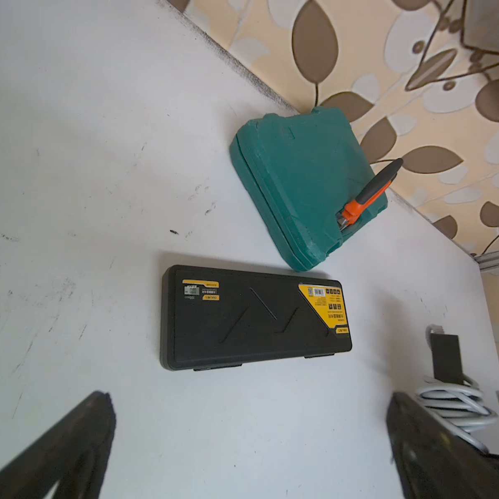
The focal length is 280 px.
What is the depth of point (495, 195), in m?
0.624
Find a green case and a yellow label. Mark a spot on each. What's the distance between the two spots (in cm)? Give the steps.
Green case: at (299, 160), depth: about 36.7 cm
Yellow label: at (324, 297), depth: about 36.1 cm
Gap across the image: about 17.0 cm
Depth gap = 36.7 - 36.1 = 0.6 cm
Distance = sqrt(gap across the image^2 + depth gap^2) = sqrt(17.0^2 + 0.6^2) = 17.0 cm
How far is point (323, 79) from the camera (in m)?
0.480
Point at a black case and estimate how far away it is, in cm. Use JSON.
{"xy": [249, 319], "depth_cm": 28.9}
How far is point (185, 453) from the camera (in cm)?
24.3
